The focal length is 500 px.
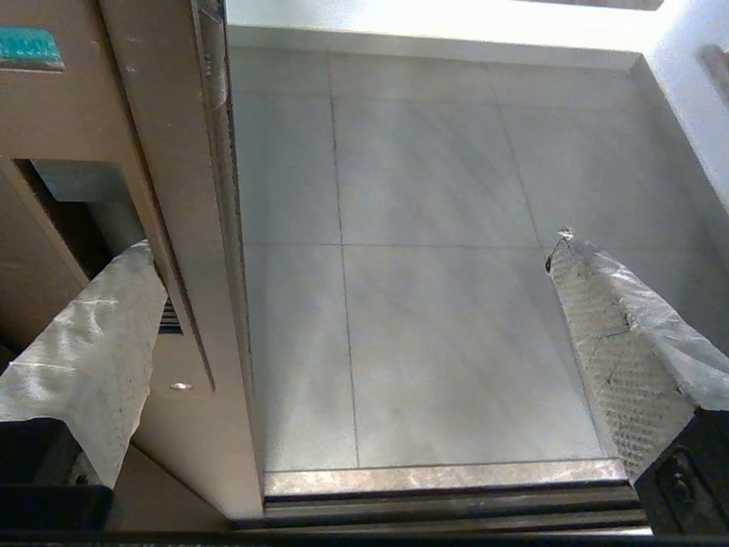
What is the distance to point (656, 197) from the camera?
5.544 feet

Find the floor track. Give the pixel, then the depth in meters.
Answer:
(440, 501), 1.103 meters

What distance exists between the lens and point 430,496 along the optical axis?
111.9cm

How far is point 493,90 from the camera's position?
1.812 m

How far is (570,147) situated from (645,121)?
0.350 metres

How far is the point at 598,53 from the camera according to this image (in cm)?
194.4

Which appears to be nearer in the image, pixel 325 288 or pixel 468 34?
pixel 325 288

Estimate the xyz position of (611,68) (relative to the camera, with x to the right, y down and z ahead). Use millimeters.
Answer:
(931, -776, 1968)

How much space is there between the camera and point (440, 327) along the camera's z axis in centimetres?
133.5

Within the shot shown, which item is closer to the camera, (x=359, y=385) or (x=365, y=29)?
(x=359, y=385)

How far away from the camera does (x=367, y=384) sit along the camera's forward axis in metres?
1.228

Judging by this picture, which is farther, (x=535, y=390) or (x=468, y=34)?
(x=468, y=34)

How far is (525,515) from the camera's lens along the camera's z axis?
112.5cm

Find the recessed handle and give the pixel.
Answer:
(76, 198)

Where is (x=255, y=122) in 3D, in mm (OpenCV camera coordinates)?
(-351, -479, 1557)

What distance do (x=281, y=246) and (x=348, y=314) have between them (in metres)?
0.268

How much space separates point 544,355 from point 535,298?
16.7cm

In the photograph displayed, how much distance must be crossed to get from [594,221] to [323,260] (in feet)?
2.850

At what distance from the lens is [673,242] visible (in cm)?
161.0
